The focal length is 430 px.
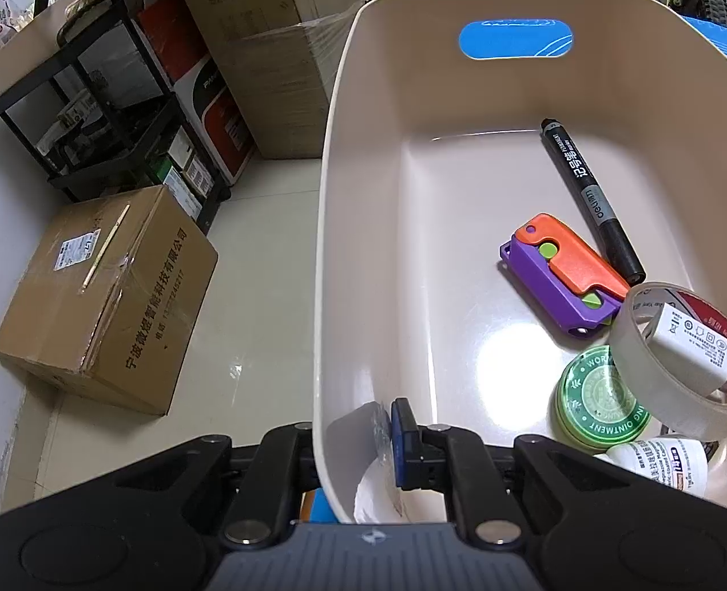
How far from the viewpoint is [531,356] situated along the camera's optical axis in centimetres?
20.4

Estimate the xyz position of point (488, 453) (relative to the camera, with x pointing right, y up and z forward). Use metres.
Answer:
(0.027, -0.034, 0.084)

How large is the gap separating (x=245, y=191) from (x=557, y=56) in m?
0.902

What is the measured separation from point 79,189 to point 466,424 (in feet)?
3.336

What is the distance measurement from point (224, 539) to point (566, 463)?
0.222 feet

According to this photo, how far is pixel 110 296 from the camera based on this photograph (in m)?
0.630

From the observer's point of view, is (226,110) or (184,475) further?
(226,110)

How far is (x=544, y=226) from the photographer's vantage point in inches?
8.47

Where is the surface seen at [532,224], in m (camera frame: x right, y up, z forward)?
(0.092, 0.039, 0.218)

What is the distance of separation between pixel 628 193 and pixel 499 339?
0.145m

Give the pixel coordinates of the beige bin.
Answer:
(374, 132)

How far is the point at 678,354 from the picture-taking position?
0.134 meters

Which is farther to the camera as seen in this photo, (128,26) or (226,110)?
(226,110)

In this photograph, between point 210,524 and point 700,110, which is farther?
point 700,110

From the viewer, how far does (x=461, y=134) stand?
29.4cm

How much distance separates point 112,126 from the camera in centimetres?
67.7

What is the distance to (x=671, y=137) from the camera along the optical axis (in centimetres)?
20.9

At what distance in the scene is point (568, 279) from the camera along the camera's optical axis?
0.646 feet
